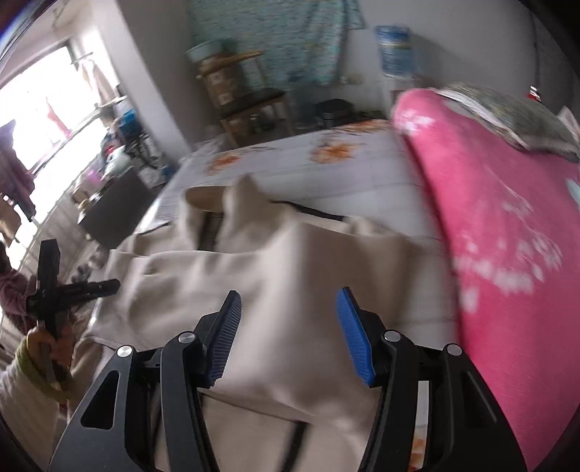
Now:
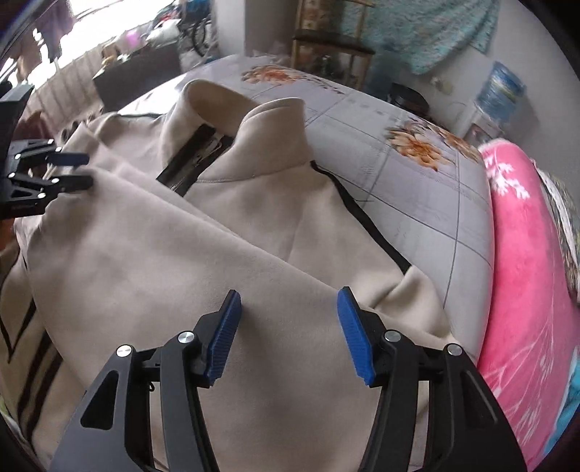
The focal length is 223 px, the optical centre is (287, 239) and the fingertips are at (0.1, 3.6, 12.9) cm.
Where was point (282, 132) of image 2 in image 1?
[247, 194]
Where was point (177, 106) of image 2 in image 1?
[182, 210]
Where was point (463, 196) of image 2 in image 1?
[378, 159]
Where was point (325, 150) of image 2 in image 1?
[277, 192]
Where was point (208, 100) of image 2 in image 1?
[200, 197]
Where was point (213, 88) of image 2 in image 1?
[197, 190]
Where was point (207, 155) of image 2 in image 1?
[216, 228]
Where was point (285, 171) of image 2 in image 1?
[260, 213]
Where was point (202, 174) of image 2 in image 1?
[217, 237]
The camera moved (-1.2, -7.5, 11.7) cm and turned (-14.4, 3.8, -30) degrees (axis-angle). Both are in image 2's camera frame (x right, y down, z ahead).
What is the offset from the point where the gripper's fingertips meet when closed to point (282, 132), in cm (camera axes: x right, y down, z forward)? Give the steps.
In image 1: (247, 194)
Lens distortion: too large to triangulate
Depth by eye ≈ 15.5 cm
Right of the camera ≈ -0.4 cm
Down from the camera ≈ -8.1 cm
From the fingertips = (right, down, depth) - fingertips = (-0.4, -8.1, 15.5) - (0.1, 3.6, 12.9) = (-0.5, -11.7, 2.6) cm
Would the fingertips close on that exact spot? no
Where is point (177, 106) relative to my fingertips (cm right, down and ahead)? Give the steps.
In image 1: (182, 210)
Lens distortion: too large to triangulate
Depth by eye ≈ 16.8 cm
Right of the camera ≈ -10.6 cm
Down from the camera ≈ -12.8 cm
From the fingertips = (right, down, depth) - fingertips = (-10.6, -12.8, 16.8) - (0.1, 3.6, 12.9) = (-10.7, -16.4, 3.9) cm
Would the fingertips close on that exact spot? no
